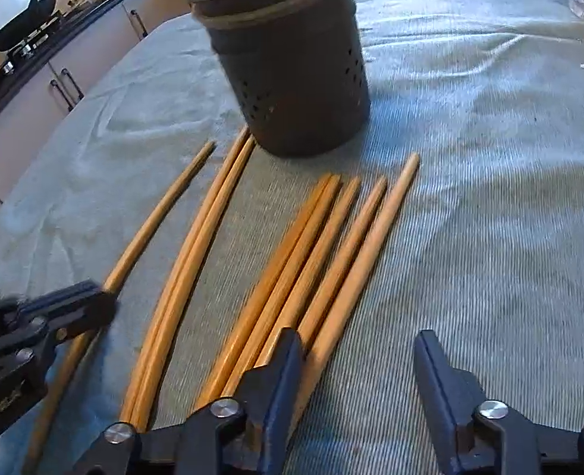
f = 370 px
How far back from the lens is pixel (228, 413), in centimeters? 7.7
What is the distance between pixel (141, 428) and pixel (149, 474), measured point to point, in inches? 3.0
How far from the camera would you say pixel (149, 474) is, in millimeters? 68
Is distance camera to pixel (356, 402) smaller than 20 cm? yes
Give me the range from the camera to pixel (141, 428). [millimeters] 133
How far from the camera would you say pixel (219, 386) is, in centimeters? 13.2
